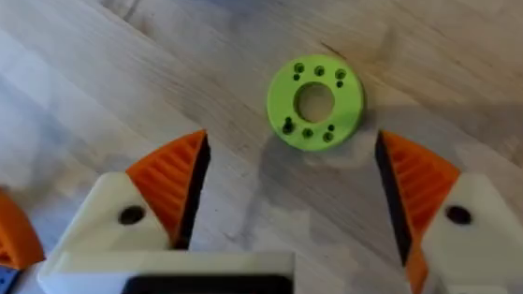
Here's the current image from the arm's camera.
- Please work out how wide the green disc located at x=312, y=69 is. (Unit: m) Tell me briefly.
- The breadth of the green disc located at x=312, y=69 is about 0.088 metres.
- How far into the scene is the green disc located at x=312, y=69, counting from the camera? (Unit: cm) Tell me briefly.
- In this image, the depth of the green disc located at x=312, y=69 is roughly 31.3 centimetres.
